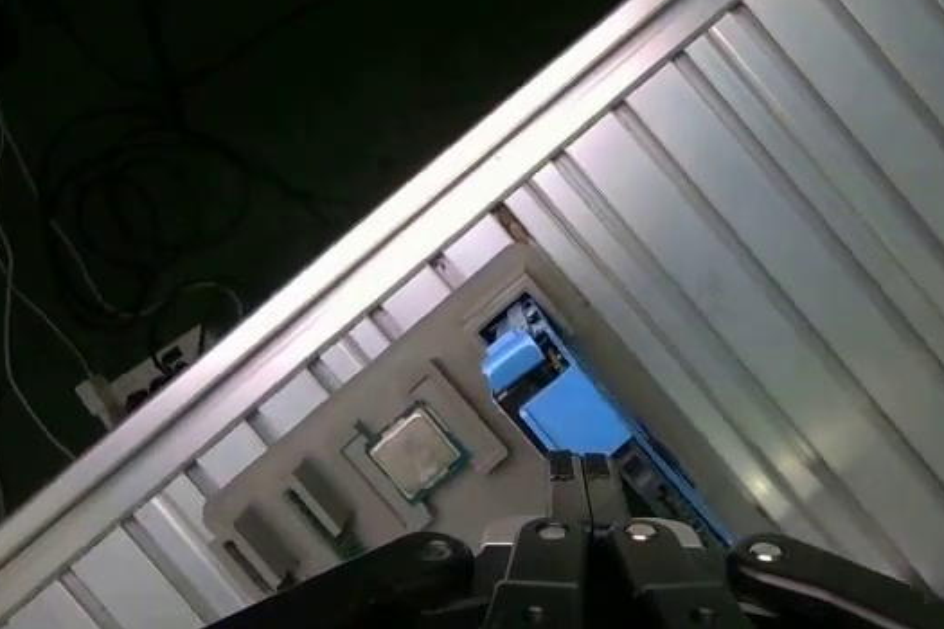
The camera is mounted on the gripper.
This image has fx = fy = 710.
1. What is the depth value of the processor chip?
[A] 217 mm [B] 332 mm [C] 507 mm [D] 774 mm
[B]
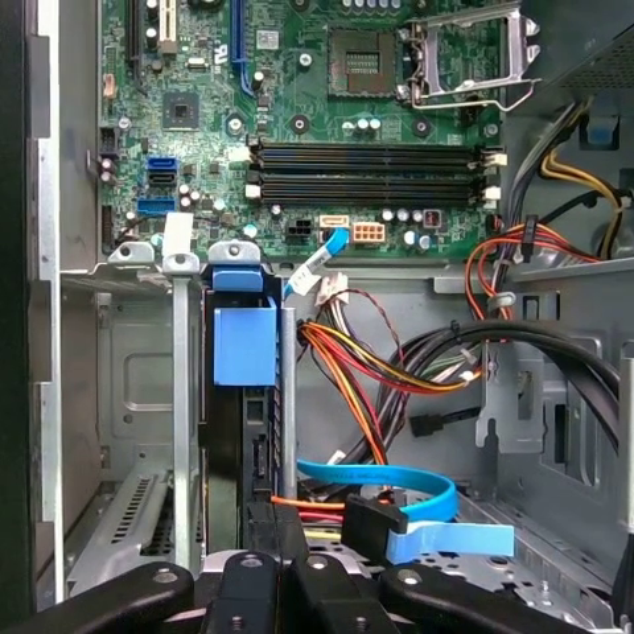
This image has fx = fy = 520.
2. What is the depth value of the small square chip at (180,115)?
[A] 151 mm [B] 314 mm
[B]
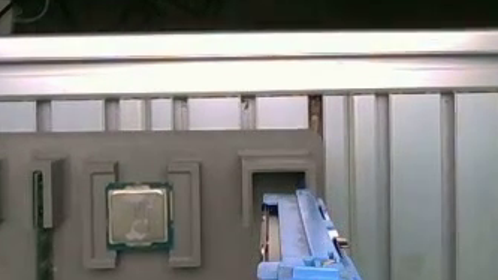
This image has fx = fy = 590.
3. What is the depth value of the processor chip?
[A] 644 mm [B] 1271 mm [C] 327 mm [D] 2506 mm
[C]
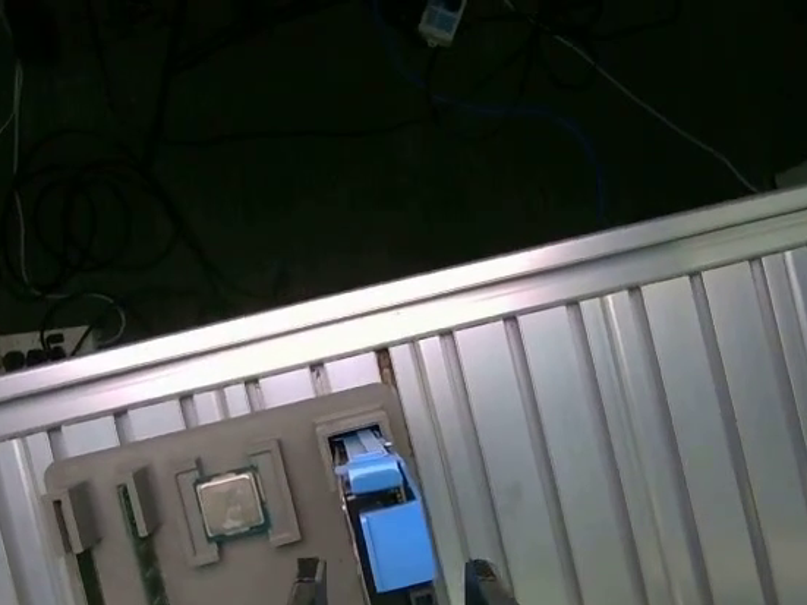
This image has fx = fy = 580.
4. What is the depth value of the processor chip?
[A] 676 mm [B] 321 mm
[B]
